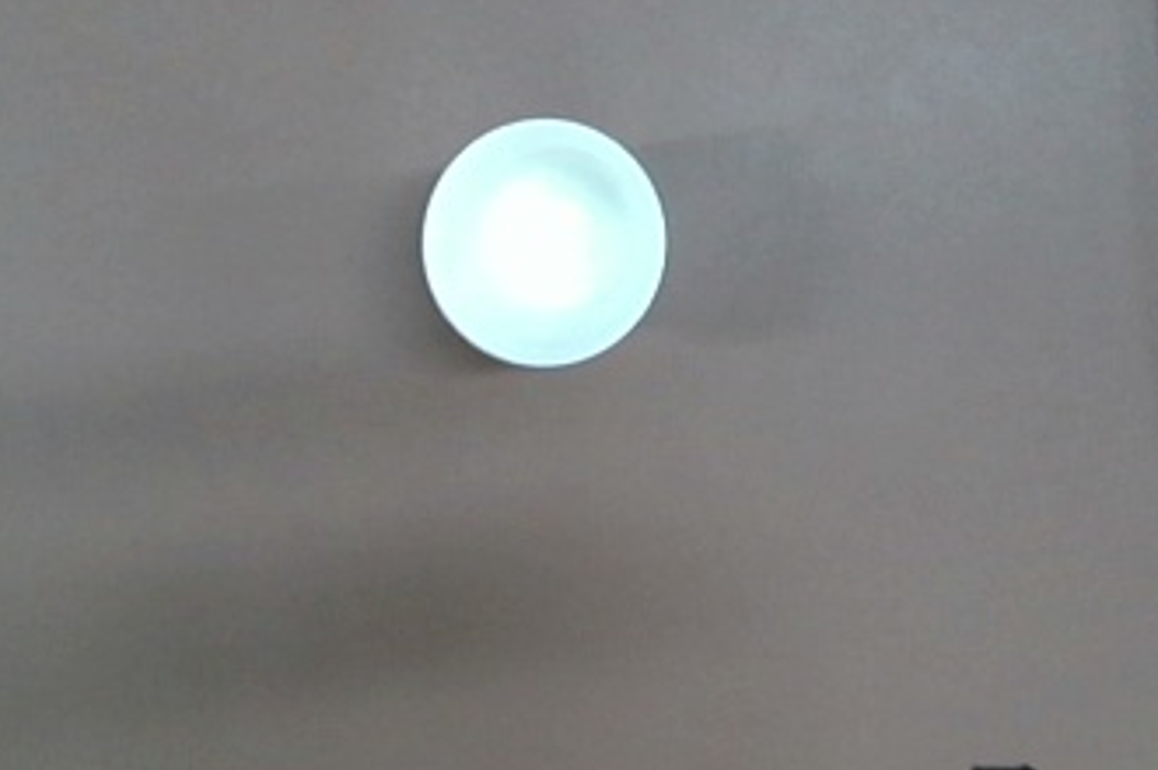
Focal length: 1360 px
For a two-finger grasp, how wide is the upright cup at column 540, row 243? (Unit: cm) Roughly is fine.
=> About 8 centimetres.
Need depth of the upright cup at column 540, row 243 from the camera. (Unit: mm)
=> Around 453 millimetres.
